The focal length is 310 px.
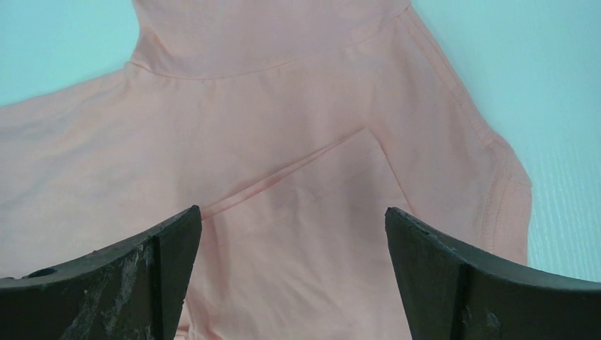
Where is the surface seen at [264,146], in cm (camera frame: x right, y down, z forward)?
(-2.9, -2.0, 24.3)

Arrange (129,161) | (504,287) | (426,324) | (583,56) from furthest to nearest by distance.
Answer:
(129,161) > (583,56) > (426,324) > (504,287)

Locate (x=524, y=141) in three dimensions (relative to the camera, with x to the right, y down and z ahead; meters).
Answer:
(0.155, -0.021, 0.209)

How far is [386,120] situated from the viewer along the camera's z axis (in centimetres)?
22.7

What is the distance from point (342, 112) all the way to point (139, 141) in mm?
174

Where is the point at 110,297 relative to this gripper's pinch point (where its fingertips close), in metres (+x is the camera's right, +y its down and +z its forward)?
(-0.044, 0.011, -0.072)

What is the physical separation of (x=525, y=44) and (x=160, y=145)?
0.29 m

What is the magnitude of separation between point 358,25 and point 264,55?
3.03 inches

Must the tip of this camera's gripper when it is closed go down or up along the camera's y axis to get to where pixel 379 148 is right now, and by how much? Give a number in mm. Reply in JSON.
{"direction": "up", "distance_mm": 38}

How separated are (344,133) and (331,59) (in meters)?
0.06

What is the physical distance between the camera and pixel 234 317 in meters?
0.24

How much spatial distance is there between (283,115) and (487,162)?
0.496 ft

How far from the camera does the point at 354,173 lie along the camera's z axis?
0.752ft

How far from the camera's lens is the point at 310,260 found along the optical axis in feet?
0.76

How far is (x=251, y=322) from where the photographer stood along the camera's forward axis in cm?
23.8

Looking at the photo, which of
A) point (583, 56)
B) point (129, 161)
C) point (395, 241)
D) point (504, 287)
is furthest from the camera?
point (129, 161)

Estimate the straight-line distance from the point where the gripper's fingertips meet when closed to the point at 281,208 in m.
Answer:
0.09

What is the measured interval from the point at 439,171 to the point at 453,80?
0.219 ft

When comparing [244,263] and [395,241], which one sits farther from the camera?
[244,263]

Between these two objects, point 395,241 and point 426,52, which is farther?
point 426,52

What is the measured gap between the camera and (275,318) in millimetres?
235

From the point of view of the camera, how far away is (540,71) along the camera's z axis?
0.687ft

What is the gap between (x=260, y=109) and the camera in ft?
0.80

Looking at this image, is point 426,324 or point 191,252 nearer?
point 426,324

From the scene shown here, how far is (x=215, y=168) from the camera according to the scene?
0.25 meters

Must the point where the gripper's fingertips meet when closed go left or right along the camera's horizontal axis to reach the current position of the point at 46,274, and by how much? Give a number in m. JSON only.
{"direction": "left", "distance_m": 0.057}

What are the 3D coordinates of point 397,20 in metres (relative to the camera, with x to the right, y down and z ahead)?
(0.073, -0.114, 0.229)
